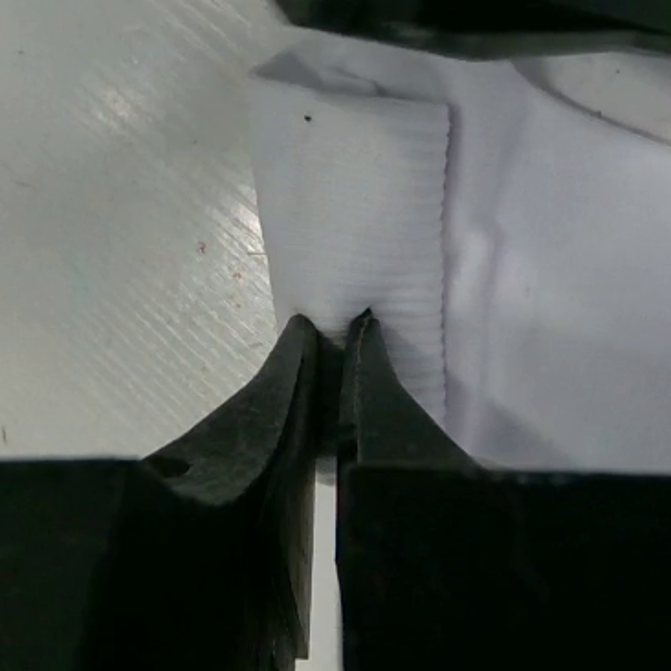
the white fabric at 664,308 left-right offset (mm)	69 right
